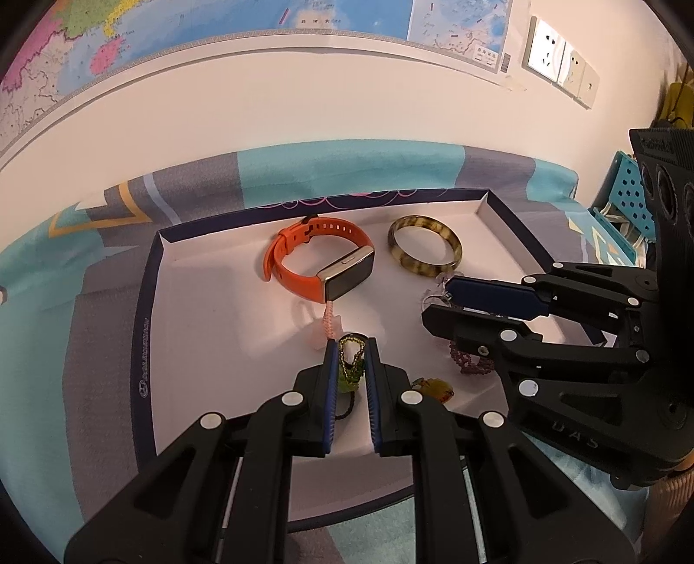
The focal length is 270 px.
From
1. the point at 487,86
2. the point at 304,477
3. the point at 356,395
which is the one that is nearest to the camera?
the point at 304,477

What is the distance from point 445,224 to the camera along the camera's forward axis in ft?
0.754

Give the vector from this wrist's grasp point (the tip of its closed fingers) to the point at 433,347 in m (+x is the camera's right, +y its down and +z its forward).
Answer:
(0.052, 0.007, 0.023)

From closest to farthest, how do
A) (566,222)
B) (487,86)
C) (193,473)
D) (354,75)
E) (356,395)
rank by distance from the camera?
(193,473) → (356,395) → (354,75) → (487,86) → (566,222)

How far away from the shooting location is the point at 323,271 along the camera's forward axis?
5.94 inches

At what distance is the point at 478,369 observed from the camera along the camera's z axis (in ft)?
0.455

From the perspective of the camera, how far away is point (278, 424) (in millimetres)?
66

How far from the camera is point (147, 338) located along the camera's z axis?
0.114 m

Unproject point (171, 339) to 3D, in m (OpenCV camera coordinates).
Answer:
(-0.109, 0.037, 0.134)

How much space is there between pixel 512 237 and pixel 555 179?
1.017 feet

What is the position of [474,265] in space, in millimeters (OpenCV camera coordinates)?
(103, -11, 202)

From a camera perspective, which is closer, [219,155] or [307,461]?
[307,461]

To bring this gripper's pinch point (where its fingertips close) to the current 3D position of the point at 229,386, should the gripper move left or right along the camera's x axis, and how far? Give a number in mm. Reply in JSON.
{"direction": "left", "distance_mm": 64}

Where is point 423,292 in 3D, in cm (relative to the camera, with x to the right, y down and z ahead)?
(5.1, 0.9, 17.9)

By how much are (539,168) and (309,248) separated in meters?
0.404

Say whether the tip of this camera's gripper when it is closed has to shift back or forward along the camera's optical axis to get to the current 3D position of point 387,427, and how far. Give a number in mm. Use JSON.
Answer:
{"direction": "back", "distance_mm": 60}

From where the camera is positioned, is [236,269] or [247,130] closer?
[236,269]

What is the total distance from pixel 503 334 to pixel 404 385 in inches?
1.81

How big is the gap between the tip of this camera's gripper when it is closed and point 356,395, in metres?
0.027

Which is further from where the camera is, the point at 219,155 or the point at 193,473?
the point at 219,155

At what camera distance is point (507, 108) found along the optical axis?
0.842 ft

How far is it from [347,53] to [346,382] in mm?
257

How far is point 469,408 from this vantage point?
130mm

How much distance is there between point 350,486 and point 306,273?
13.5 cm

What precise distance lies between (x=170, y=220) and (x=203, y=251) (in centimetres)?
8.4

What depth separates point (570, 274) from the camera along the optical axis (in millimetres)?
112

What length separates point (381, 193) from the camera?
0.659 ft
